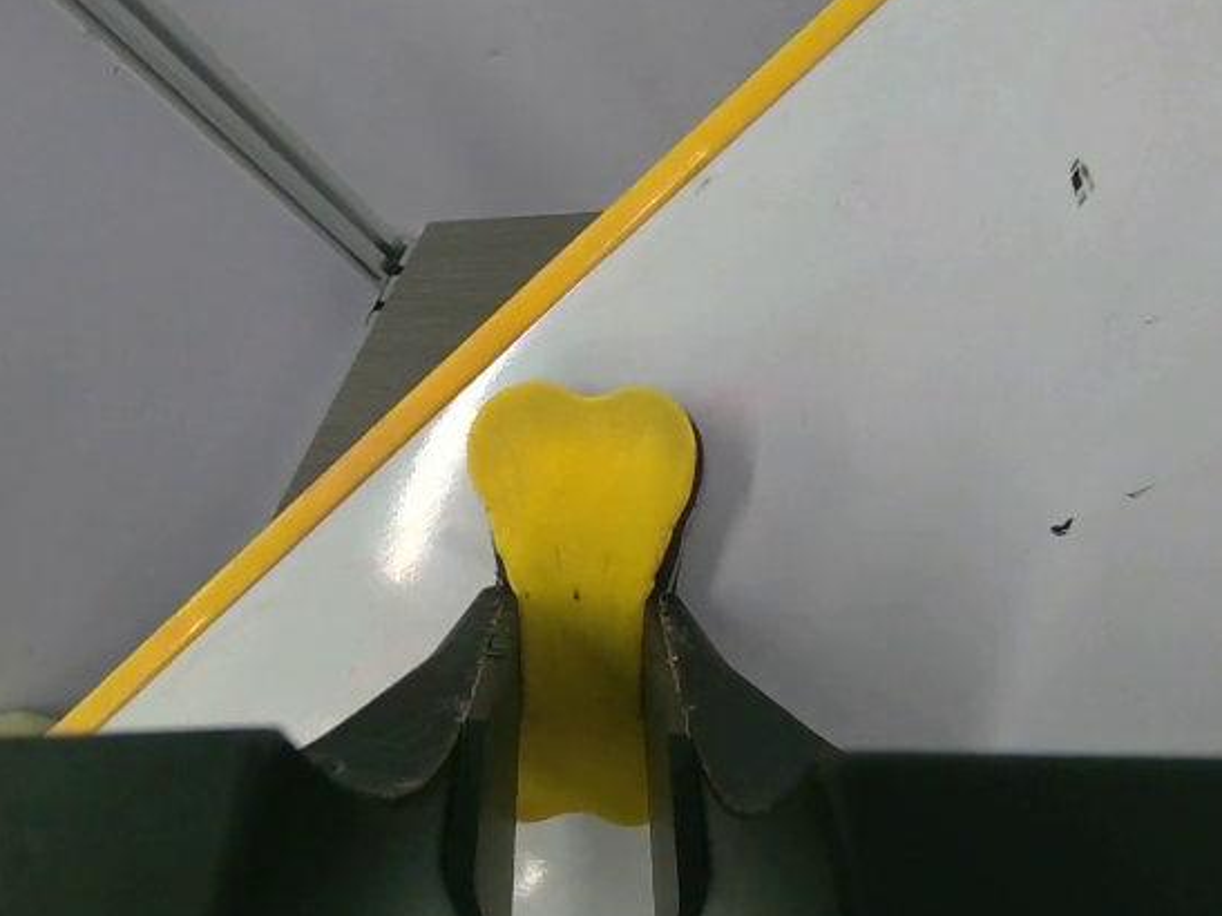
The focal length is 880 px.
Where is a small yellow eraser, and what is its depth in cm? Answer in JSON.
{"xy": [584, 481], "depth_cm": 13.2}
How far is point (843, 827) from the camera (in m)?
0.044
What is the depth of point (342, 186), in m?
0.567
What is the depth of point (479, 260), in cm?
52.3
